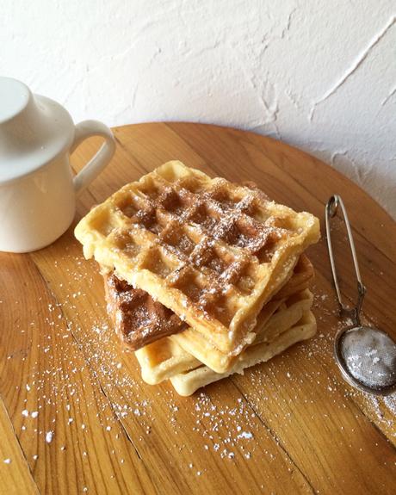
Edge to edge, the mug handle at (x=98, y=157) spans three centimetres.
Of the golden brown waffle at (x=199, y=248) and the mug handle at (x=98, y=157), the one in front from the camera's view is the golden brown waffle.
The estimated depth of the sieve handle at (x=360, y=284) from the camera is forty-seven centimetres.
